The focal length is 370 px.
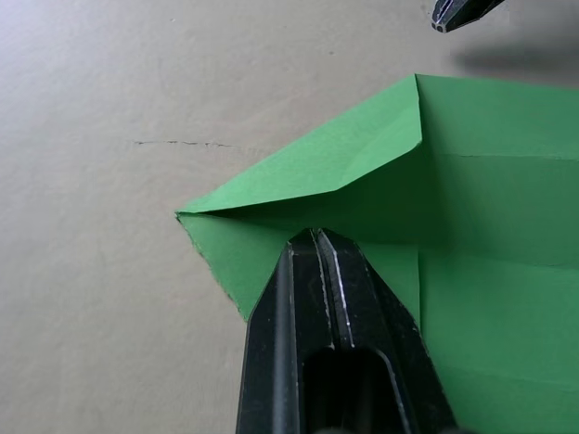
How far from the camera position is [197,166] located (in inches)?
4.68

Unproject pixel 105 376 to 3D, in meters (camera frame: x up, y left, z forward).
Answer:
(-0.037, 0.042, 0.082)

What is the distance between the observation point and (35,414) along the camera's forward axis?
77 millimetres

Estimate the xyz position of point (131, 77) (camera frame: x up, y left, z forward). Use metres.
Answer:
(0.055, 0.063, 0.143)

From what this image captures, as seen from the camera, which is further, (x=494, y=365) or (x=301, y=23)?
(x=301, y=23)

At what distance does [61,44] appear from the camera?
0.499 ft

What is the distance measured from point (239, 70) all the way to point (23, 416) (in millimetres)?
131

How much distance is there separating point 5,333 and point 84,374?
0.023 metres

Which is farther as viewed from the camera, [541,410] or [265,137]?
[265,137]

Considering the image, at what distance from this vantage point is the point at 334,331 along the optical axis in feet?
0.196

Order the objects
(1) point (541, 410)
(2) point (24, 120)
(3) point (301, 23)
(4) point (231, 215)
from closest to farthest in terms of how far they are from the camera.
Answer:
(1) point (541, 410) → (4) point (231, 215) → (2) point (24, 120) → (3) point (301, 23)

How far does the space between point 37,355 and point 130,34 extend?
0.441 ft

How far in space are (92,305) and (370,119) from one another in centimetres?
10.7

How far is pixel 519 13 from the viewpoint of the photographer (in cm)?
19.4

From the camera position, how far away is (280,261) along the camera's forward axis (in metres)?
0.082

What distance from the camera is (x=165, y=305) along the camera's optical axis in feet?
0.304

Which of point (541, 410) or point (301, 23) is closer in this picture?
point (541, 410)

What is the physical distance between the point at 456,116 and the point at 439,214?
0.157 ft

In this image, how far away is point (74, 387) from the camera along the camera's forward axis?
3.18 inches

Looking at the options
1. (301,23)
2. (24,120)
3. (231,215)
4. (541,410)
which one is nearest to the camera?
(541,410)

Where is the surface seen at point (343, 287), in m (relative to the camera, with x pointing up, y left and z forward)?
(-0.013, -0.010, 0.066)

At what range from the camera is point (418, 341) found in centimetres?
6.1
